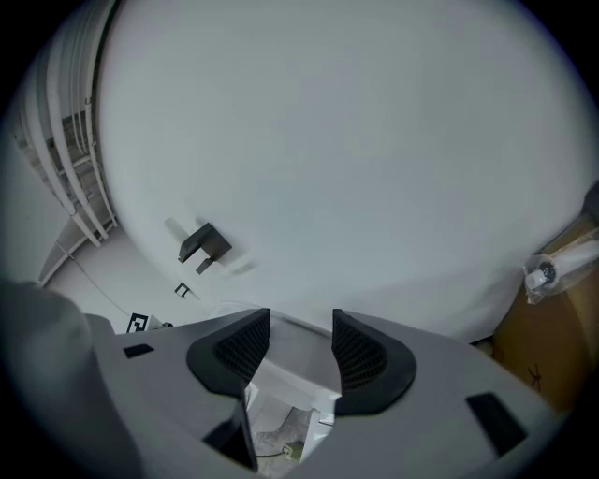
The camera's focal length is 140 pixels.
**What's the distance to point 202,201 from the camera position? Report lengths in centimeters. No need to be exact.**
Around 32 centimeters.

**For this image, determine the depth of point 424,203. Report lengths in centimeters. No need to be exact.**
Around 17 centimeters.

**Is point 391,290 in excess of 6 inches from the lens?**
Yes.

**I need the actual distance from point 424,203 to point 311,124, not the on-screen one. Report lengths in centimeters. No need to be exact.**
Around 20 centimeters.

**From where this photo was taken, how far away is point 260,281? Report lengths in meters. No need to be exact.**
Around 0.45 meters.

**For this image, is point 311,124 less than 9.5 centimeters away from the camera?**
No.

